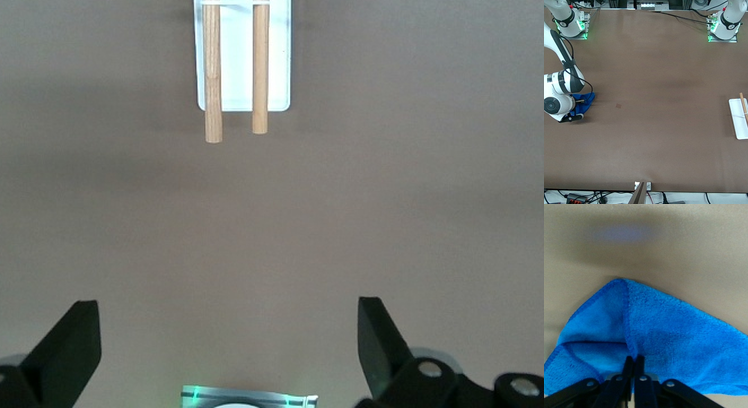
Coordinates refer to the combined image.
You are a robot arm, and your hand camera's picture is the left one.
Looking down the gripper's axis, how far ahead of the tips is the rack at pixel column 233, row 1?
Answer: 11.8 in
